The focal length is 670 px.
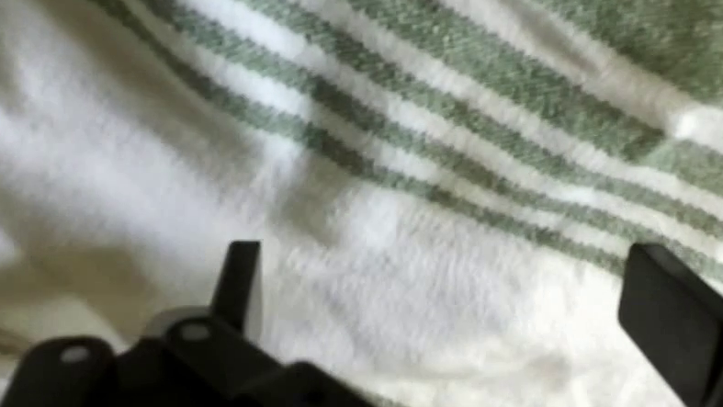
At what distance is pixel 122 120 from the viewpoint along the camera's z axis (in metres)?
0.153

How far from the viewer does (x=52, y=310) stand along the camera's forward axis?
0.581 feet

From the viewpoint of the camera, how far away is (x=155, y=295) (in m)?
0.182

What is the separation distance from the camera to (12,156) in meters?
0.152

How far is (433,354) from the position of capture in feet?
0.711

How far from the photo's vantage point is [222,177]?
0.167 metres

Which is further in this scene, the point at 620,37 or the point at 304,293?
the point at 304,293

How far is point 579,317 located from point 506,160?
6.8 cm

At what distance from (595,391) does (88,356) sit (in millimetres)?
193

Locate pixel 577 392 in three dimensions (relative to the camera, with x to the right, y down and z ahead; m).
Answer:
(0.075, 0.066, 0.242)

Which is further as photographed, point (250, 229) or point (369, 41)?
point (250, 229)

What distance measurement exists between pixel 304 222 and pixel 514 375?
0.099m

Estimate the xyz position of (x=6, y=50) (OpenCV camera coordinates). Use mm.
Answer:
(-76, -33, 139)

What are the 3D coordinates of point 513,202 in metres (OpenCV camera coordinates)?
(0.042, 0.000, 0.190)

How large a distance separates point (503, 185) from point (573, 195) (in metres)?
0.022

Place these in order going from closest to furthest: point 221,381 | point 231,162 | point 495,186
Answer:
1. point 221,381
2. point 231,162
3. point 495,186

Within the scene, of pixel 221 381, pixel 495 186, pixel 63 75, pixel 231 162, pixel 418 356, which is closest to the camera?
pixel 221 381

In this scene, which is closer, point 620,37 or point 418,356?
point 620,37

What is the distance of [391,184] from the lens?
0.178 m

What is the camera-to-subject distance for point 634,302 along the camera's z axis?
0.160m

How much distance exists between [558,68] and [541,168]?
0.093ft

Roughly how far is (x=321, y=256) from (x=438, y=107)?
0.053m

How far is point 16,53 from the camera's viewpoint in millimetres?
140
